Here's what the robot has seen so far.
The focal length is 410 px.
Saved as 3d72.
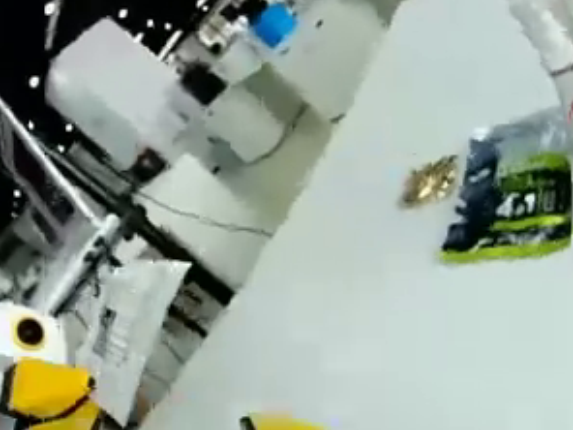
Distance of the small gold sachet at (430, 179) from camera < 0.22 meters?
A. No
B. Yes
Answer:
A
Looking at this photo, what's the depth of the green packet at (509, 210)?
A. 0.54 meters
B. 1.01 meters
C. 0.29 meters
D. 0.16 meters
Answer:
C
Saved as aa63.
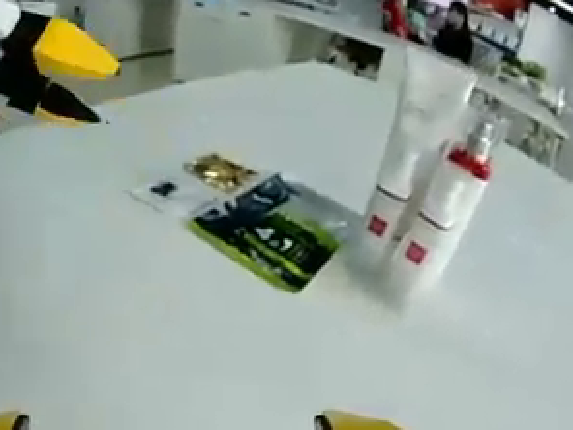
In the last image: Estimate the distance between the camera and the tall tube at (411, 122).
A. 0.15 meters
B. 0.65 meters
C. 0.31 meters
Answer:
C
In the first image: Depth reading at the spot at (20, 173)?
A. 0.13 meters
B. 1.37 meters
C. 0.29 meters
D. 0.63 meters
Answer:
D
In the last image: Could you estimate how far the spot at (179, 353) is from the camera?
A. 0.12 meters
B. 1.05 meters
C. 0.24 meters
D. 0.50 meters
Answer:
C
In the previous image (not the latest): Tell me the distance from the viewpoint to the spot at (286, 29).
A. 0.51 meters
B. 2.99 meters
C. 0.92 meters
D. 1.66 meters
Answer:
B
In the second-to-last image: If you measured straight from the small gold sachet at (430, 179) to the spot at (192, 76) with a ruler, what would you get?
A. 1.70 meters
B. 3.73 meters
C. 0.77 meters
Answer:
B
